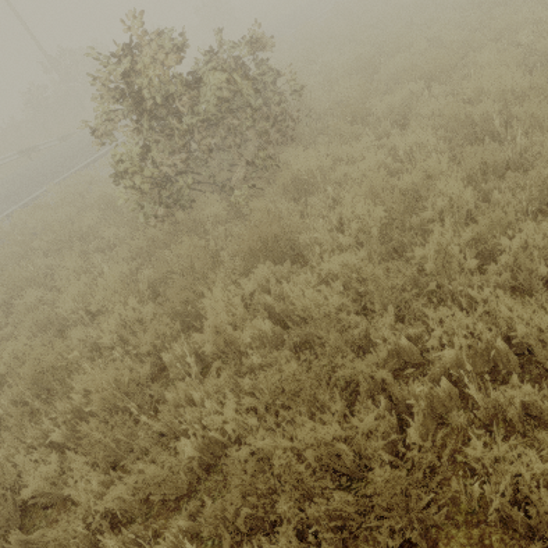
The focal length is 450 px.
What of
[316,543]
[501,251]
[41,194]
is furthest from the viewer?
[41,194]

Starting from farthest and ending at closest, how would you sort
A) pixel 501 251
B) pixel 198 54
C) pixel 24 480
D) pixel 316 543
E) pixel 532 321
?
pixel 198 54
pixel 24 480
pixel 501 251
pixel 532 321
pixel 316 543

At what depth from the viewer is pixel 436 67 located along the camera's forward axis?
25.8ft

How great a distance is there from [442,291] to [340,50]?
12487mm

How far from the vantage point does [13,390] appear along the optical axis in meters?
4.99

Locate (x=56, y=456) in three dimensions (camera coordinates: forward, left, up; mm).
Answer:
(4254, 1901, -1649)

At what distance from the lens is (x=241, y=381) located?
408 cm

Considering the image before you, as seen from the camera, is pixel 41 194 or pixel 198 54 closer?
pixel 41 194

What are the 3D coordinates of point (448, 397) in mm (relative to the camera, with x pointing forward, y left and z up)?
(2992, -1256, -879)

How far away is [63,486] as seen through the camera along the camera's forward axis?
396 cm

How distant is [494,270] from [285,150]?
4988mm

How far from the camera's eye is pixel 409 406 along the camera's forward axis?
313 centimetres

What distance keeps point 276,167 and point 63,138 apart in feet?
63.4

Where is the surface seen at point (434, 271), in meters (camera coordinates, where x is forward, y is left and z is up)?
(3.78, -1.44, 0.02)

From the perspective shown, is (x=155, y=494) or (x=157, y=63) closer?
(x=155, y=494)

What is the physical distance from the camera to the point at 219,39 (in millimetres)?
8236

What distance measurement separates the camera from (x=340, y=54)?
46.2 feet

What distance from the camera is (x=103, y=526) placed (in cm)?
344

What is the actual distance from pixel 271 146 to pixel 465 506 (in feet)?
21.6

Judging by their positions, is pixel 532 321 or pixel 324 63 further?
pixel 324 63

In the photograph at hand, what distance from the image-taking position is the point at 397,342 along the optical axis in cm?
356

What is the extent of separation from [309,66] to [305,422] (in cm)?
1231

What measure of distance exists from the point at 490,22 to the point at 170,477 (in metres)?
10.5
